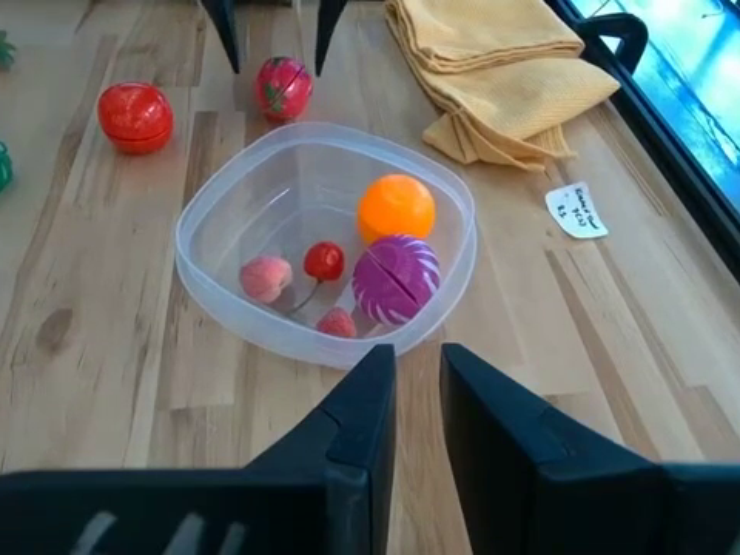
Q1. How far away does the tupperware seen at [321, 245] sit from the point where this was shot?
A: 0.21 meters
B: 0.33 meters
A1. B

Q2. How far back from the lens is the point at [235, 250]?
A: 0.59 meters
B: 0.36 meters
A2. B

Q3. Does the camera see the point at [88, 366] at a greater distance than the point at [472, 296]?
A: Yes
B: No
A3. B

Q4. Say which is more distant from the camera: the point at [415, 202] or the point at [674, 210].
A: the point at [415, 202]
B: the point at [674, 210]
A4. B

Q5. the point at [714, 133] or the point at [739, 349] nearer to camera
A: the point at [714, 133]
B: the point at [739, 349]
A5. B

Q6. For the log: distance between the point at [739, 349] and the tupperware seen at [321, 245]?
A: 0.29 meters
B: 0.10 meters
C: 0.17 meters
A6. A

